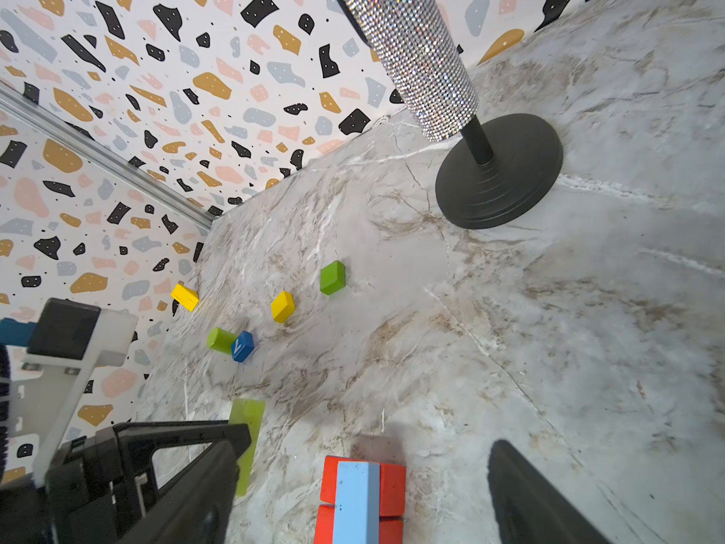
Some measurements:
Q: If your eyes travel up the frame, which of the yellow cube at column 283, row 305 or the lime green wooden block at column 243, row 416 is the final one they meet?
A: The yellow cube.
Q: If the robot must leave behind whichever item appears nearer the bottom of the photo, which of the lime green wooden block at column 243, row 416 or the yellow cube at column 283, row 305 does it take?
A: The yellow cube.
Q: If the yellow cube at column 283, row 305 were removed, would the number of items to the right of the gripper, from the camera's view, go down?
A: No.
